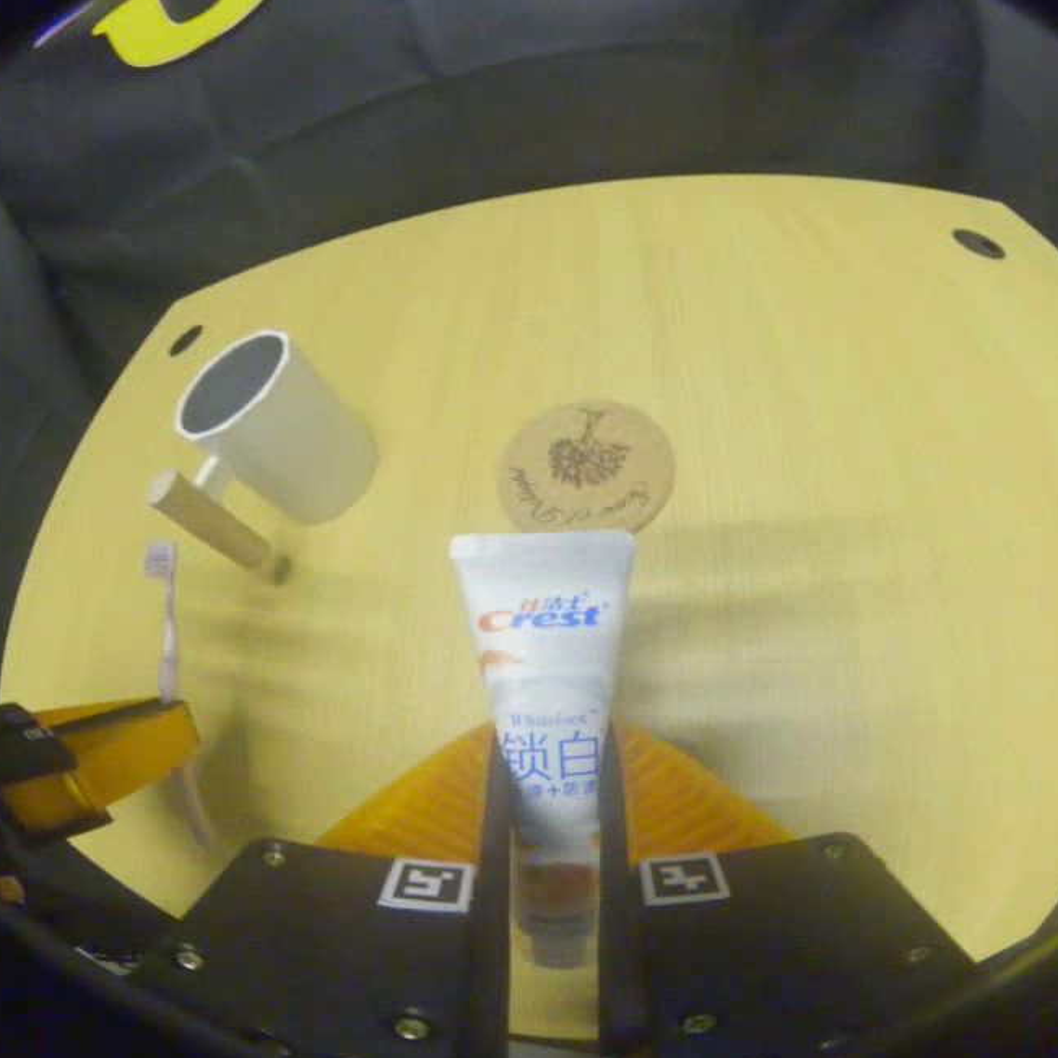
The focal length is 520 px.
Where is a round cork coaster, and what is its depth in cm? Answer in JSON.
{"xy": [587, 463], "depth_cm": 27.1}
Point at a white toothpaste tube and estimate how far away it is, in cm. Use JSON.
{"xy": [543, 581], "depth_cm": 11.9}
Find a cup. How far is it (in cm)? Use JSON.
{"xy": [262, 415], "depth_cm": 21.3}
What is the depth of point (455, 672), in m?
0.225
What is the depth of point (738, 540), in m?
0.232
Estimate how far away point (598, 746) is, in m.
0.120
